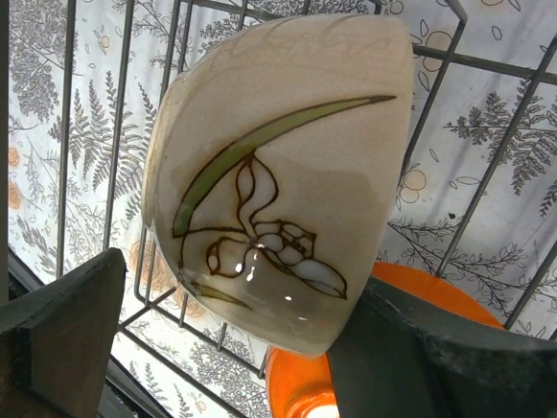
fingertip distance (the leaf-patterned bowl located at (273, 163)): 63 millimeters
